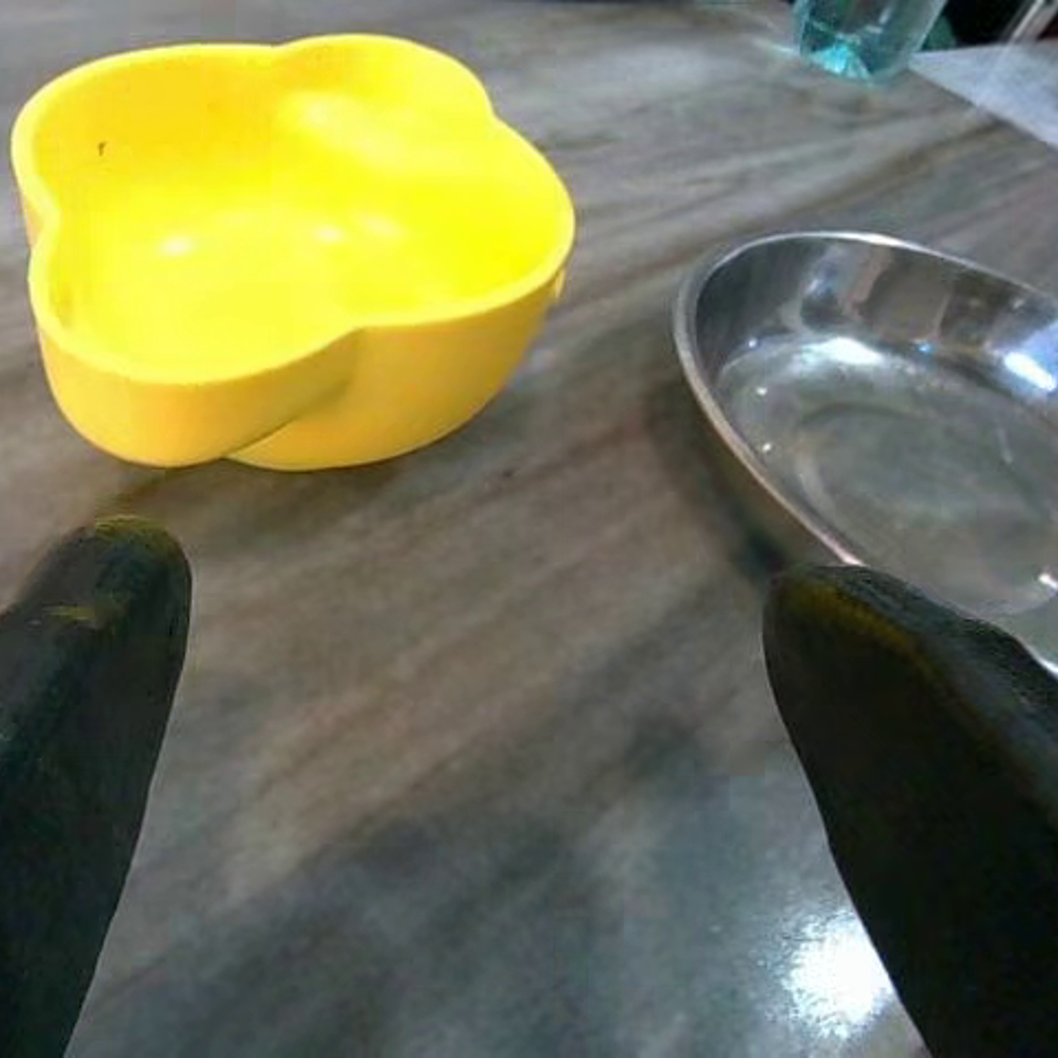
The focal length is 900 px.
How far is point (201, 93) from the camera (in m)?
0.20
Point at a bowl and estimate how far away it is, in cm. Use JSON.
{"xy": [285, 243], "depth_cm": 21.6}
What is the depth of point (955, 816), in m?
0.07
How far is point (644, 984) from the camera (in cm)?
13.6
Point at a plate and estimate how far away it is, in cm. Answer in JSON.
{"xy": [920, 444], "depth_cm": 23.2}
